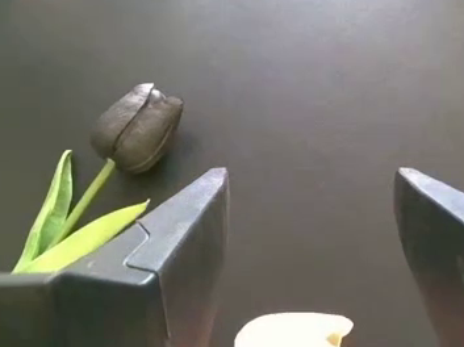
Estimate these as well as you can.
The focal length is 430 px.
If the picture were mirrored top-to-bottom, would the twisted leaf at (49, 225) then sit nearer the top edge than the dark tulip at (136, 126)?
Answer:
Yes
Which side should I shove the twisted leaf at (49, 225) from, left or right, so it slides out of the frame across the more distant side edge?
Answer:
Left
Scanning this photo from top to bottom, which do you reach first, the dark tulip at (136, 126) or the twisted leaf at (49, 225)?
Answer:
The dark tulip
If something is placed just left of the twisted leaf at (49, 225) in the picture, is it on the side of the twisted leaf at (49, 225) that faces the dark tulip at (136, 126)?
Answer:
No
